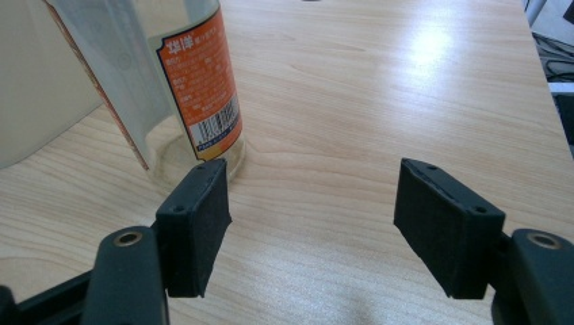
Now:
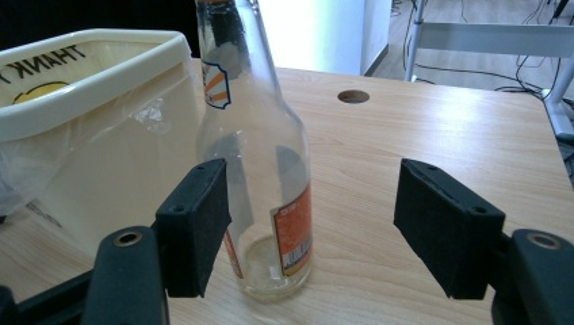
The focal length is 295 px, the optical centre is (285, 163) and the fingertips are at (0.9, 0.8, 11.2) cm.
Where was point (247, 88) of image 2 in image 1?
out of view
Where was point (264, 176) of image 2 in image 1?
out of view
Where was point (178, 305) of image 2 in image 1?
[75, 212]
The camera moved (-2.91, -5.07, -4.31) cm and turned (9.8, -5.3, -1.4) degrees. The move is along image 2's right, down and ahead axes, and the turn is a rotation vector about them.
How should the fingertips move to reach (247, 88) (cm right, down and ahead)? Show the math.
In image 1: out of view, so can't triangulate
Depth ≈ 12.9 cm
Right of the camera = (x - centre x) × depth / focal length = (247 - 285) × 12.9 / 295 = -1.7 cm
Down from the camera = (y - centre y) × depth / focal length = (88 - 163) × 12.9 / 295 = -3.3 cm
From the fingertips = (right, down, depth) - fingertips = (-1.7, -3.3, 12.9) - (0.9, 0.8, 11.2) = (-2.6, -4.1, 1.7) cm
Between the fingers? no
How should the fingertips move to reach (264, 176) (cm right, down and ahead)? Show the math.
In image 1: out of view, so can't triangulate
Depth ≈ 14.6 cm
Right of the camera = (x - centre x) × depth / focal length = (264 - 285) × 14.6 / 295 = -1.0 cm
Down from the camera = (y - centre y) × depth / focal length = (176 - 163) × 14.6 / 295 = 0.6 cm
From the fingertips = (right, down, depth) - fingertips = (-1.0, 0.6, 14.6) - (0.9, 0.8, 11.2) = (-1.9, -0.2, 3.4) cm
Between the fingers? no
